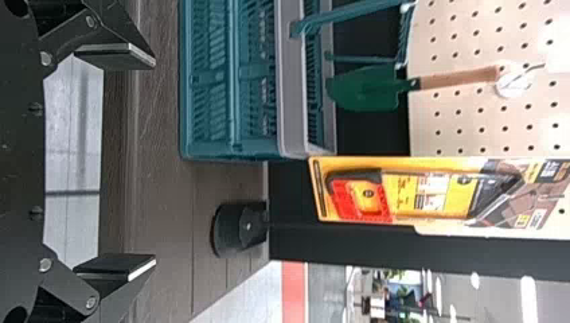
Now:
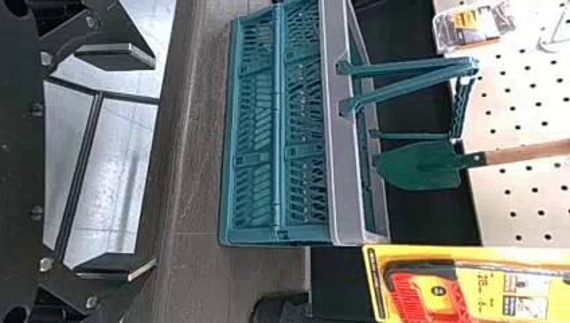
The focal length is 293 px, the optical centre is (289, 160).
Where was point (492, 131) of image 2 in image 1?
[434, 57]
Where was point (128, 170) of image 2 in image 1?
[78, 89]
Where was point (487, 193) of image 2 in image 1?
[421, 114]
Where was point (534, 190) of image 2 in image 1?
[457, 112]
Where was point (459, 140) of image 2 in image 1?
[403, 66]
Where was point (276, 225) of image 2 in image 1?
[231, 139]
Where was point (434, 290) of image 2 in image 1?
[365, 192]
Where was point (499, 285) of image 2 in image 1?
[413, 187]
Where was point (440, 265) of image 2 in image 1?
[370, 172]
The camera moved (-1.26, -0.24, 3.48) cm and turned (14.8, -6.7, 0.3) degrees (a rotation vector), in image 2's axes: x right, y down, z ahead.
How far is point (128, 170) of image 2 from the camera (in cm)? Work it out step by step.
Same point in image 1: (78, 89)
Lens distortion: small
Corrected for the turn = (78, 89) rotated by (-14.8, 6.7, -0.3) degrees = (131, 169)
Disparity in x = 131 - 128 = 3 px, too small to triangulate
Depth by eye ~ 106.0 cm
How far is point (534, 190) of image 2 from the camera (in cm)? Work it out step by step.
Same point in image 1: (457, 112)
Lens distortion: small
Corrected for the turn = (457, 112) rotated by (-14.8, 6.7, -0.3) degrees = (504, 186)
Disparity in x = 504 - 534 = -30 px
Pixels from centre = 504 - 289 = 215 px
Depth = (focal length * move right - pixels from centre * move ahead) / disparity = (293 * (-1.26) - 215 * 3.48) / (-30) = (-369.18 - 748.2) / (-30) = -1117.38 / (-30) = 37.2 cm
